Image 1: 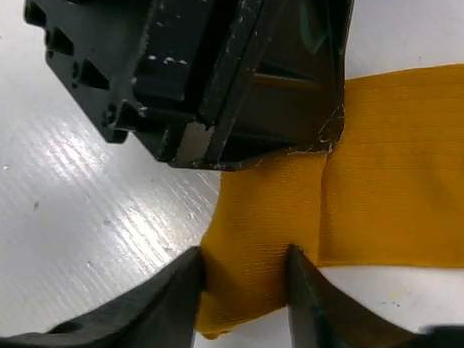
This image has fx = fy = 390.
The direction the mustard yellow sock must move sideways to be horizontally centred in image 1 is left.
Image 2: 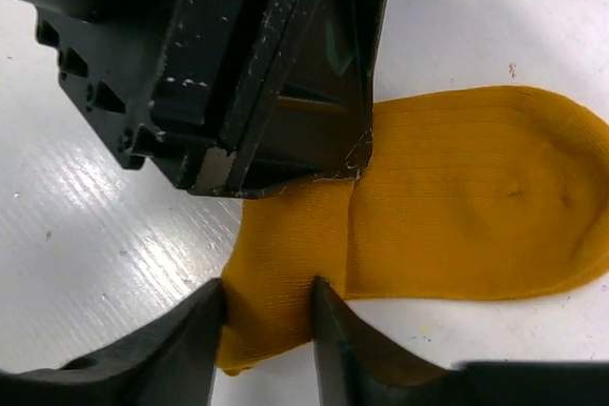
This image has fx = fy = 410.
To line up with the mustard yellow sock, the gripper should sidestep right.
